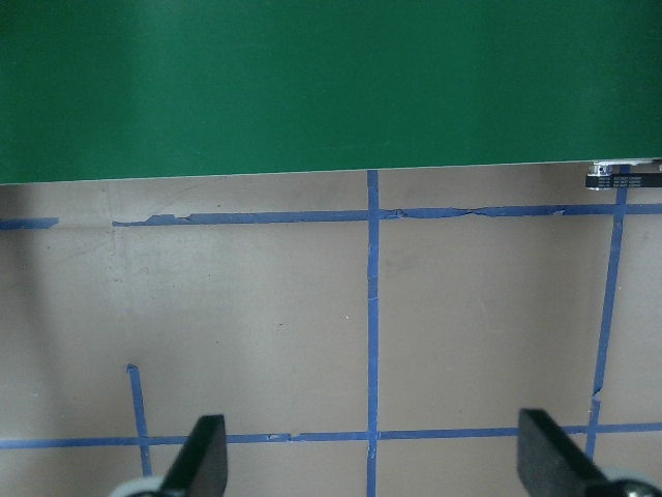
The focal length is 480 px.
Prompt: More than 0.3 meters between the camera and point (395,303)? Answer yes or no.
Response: yes

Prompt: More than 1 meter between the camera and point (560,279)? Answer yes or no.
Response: no

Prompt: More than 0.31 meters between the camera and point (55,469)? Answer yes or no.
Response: yes

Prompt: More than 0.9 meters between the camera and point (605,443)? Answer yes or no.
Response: no

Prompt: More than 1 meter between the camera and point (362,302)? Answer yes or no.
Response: no

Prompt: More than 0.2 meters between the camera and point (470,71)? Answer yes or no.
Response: yes

